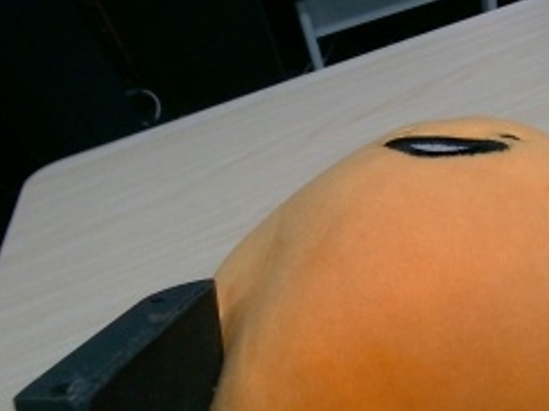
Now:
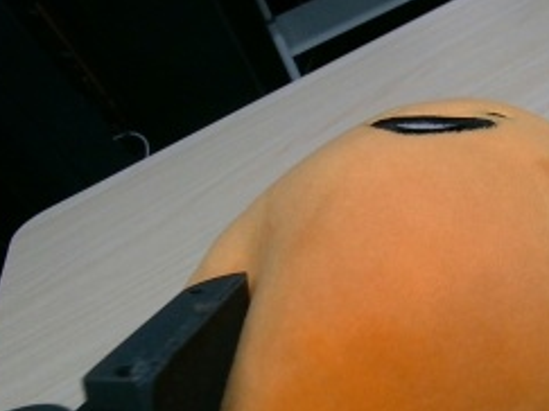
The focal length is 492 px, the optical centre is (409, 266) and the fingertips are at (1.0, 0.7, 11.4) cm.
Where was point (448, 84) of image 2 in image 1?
[482, 94]
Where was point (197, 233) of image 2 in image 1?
[218, 207]
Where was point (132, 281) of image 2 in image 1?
[147, 245]
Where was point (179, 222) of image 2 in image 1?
[200, 193]
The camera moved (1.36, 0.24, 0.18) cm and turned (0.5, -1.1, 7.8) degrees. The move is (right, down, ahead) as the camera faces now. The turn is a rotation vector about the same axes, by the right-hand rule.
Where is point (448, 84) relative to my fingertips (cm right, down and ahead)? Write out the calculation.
Match in image 1: (482, 94)
Lens distortion: small
Corrected for the turn = (482, 94) rotated by (-0.5, 1.1, -7.8) degrees = (468, 89)
Disparity in x = 468 - 448 = 20 px
Pixels from centre = 468 - 409 = 59 px
Depth = (focal length * move right - pixels from centre * move ahead) / disparity = (492 * 1.36 - 59 * 0.18) / 20 = (669.12 - 10.62) / 20 = 658.5 / 20 = 32.9 cm
Right of the camera = (x - centre x) * depth / focal length = (448 - 409) * 32.9 / 492 = 2.6 cm
Down from the camera = (y - centre y) * depth / focal length = (84 - 266) * 32.9 / 492 = -12.2 cm
From the fingertips = (right, down, depth) - fingertips = (2.6, -12.2, 32.9) - (1.0, 0.7, 11.4) = (1.6, -12.9, 21.5) cm
Would the fingertips close on that exact spot? no
